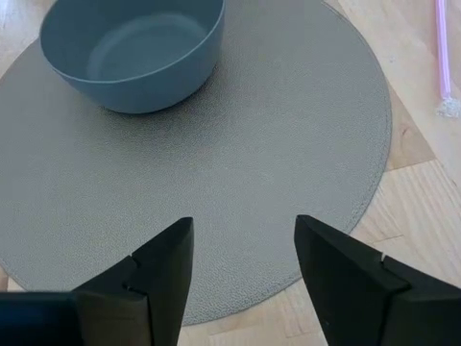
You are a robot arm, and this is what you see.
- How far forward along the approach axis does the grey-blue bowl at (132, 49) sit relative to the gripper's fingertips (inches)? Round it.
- 10 in
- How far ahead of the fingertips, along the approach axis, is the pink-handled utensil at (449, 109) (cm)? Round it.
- 15 cm
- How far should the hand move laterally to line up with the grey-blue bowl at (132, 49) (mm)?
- 97 mm to the left
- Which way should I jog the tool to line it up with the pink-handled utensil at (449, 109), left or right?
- right
